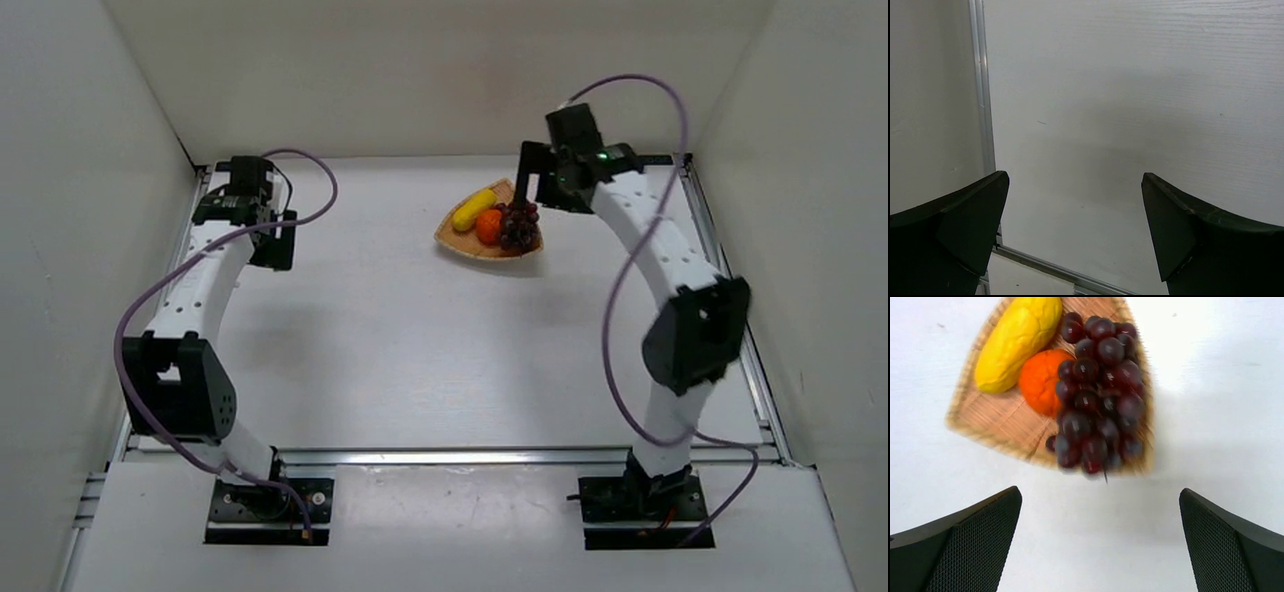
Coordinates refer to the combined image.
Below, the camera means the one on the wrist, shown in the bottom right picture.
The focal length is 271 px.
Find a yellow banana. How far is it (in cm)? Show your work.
Location: (1019, 337)
Edges: (996, 326), (1035, 353)
Apparent size = sqrt((1035 - 996)^2 + (353 - 326)^2) = 47 px
True size ≈ 4.5 cm
Distance = focal length * true size / apparent size = 271 * 4.5 / 47 = 25.9 cm
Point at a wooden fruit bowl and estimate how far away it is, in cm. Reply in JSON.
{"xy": [993, 421], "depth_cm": 32.9}
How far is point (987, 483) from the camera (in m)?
0.367
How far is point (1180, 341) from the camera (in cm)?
29.9
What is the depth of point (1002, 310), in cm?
31.0
